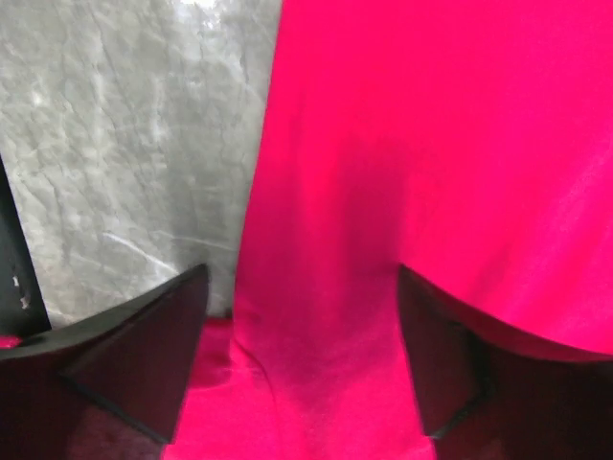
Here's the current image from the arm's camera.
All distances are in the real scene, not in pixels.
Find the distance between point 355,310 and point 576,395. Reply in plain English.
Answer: The segment joining point 355,310 and point 576,395 has a length of 11 cm.
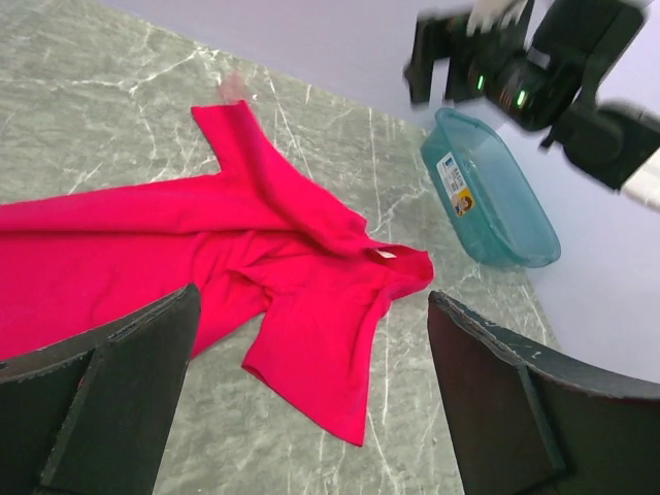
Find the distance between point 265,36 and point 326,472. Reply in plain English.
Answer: The segment joining point 265,36 and point 326,472 has a length of 64 cm.
